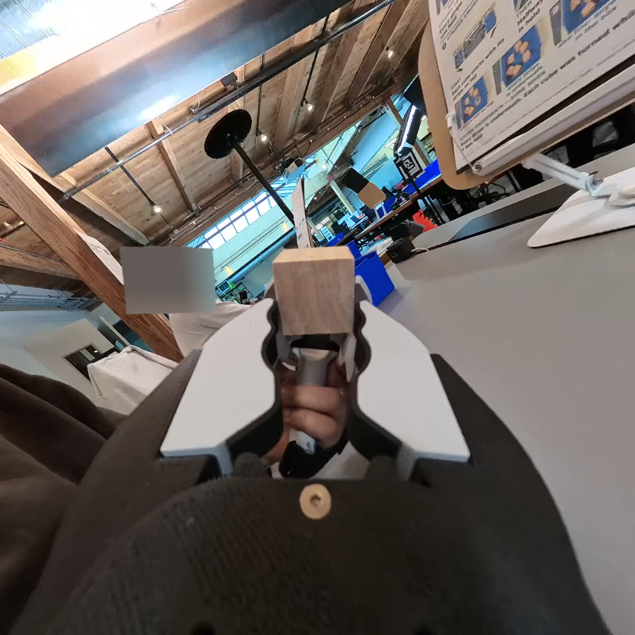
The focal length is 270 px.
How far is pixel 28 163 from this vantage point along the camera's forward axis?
7.681 ft

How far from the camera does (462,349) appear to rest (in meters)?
0.301

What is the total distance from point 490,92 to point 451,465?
0.424 metres

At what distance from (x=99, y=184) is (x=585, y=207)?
507.2cm

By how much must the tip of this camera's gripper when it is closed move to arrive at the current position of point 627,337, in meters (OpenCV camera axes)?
(0.226, 0.021, 0.048)

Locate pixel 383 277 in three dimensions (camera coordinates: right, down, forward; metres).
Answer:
(0.153, -0.093, 0.618)

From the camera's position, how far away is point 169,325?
181.4 cm

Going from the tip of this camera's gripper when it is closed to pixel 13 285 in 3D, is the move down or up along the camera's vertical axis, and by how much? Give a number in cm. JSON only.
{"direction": "up", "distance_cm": 47.2}

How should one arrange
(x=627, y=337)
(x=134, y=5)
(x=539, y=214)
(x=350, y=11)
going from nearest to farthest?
1. (x=627, y=337)
2. (x=539, y=214)
3. (x=134, y=5)
4. (x=350, y=11)

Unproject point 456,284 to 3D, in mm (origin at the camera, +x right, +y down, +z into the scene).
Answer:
(232, -55, 444)

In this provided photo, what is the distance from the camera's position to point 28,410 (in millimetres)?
269

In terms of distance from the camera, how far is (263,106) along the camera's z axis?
4676mm

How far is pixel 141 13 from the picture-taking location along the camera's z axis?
169.6 centimetres

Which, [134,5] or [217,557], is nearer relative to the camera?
[217,557]

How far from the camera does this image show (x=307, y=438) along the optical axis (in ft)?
0.662

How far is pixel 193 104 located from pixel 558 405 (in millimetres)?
4658

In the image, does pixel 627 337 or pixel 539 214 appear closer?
pixel 627 337

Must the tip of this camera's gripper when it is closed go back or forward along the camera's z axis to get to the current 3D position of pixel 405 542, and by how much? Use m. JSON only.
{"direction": "back", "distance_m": 0.100}

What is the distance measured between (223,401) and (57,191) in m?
4.455

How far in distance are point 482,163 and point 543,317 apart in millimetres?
202

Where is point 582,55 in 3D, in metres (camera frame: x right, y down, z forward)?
(0.234, -0.232, 0.235)

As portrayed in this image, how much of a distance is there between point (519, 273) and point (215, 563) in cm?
42.5

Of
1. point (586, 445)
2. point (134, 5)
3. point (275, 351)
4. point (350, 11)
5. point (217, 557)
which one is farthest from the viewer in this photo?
point (350, 11)

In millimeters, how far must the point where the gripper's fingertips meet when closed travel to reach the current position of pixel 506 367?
204

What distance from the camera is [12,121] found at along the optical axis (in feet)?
5.733

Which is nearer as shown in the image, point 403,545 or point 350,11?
point 403,545

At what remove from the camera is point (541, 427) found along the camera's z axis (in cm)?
18.3
